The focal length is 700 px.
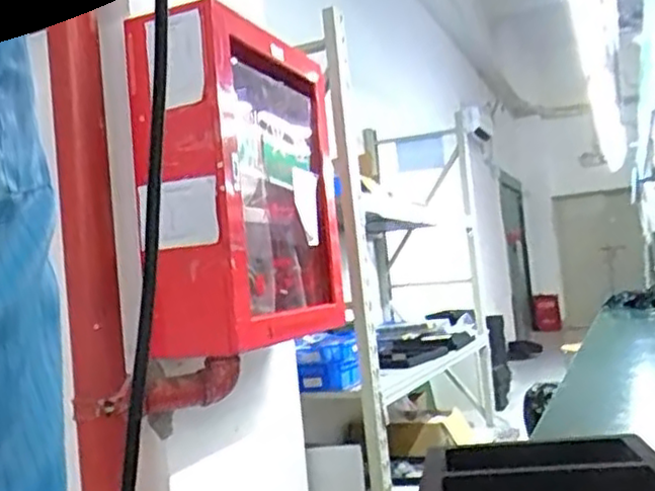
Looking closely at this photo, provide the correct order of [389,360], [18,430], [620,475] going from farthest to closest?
[389,360], [620,475], [18,430]

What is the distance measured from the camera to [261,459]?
2.169 metres

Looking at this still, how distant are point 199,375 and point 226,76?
676 millimetres

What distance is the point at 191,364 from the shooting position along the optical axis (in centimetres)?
161.4

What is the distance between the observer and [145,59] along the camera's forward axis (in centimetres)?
151.5

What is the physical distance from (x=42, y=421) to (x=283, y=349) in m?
2.041

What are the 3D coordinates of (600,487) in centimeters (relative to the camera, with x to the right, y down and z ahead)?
(23.6, 20.9, 61.1)

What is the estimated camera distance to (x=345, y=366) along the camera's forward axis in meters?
2.415

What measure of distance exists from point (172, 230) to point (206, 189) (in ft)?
0.370

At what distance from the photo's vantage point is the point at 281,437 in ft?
7.342

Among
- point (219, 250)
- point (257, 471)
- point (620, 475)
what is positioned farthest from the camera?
point (257, 471)

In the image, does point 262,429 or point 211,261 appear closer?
point 211,261

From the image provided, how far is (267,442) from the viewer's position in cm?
220.1

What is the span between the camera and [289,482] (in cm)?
222.8

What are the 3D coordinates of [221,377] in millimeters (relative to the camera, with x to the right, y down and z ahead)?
(-248, 306, 1638)

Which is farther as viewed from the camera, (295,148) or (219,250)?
(295,148)

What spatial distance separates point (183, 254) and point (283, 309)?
40.3 centimetres

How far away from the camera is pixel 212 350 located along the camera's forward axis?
5.048 feet

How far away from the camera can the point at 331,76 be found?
228.6 cm

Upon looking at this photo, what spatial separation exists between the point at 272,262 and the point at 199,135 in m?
0.494

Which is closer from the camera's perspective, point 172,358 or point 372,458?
point 172,358

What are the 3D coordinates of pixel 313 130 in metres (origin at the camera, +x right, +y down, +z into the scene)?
(-0.041, -0.330, 2.008)

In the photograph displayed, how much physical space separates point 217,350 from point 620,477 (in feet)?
3.415
